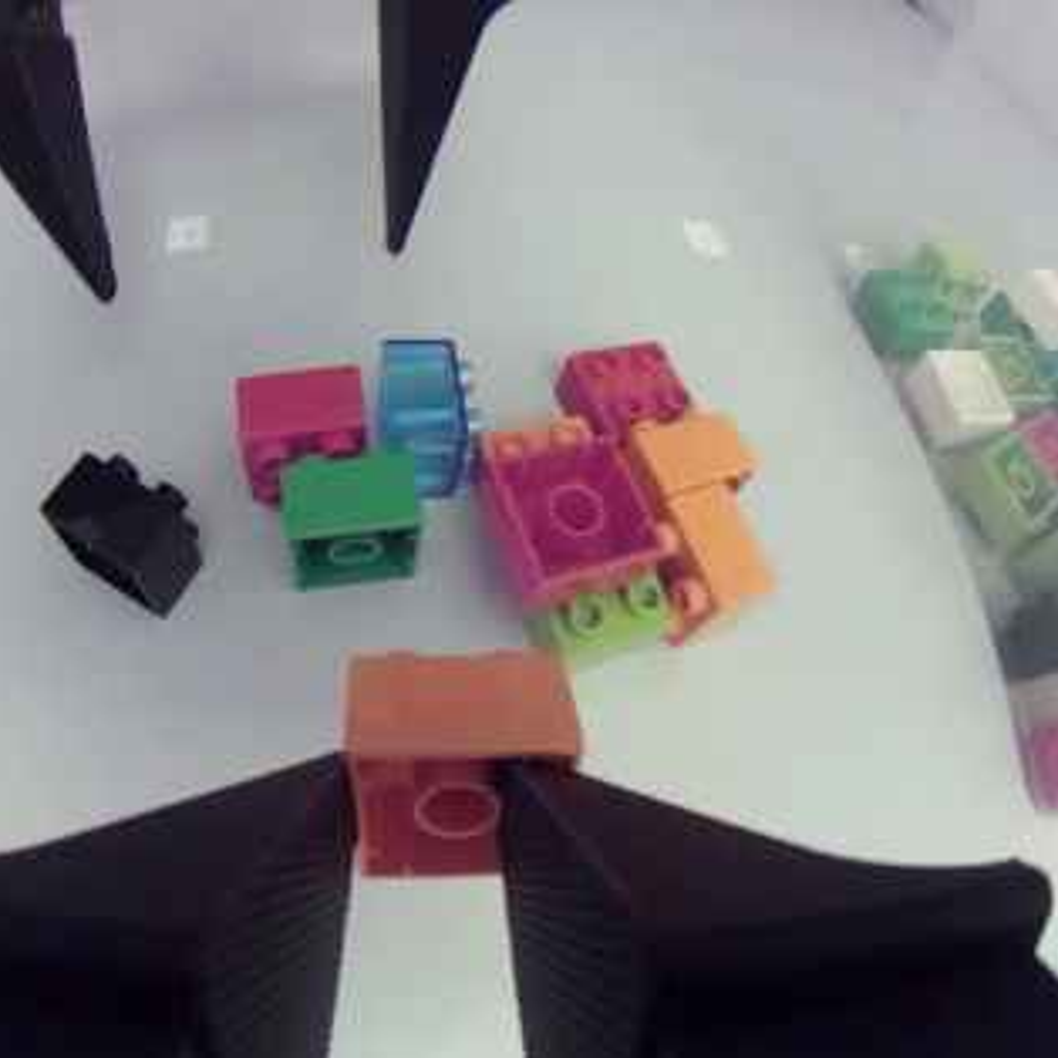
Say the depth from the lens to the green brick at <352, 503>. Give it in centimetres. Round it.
17
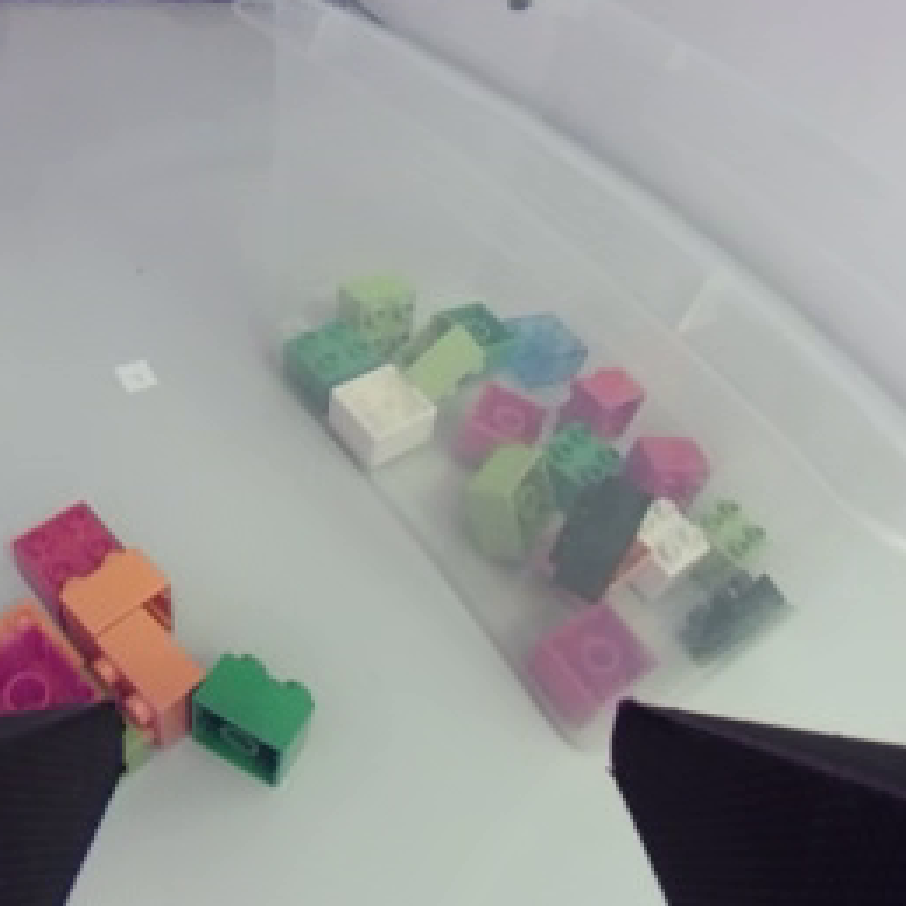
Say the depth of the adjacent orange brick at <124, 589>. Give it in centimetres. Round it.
24
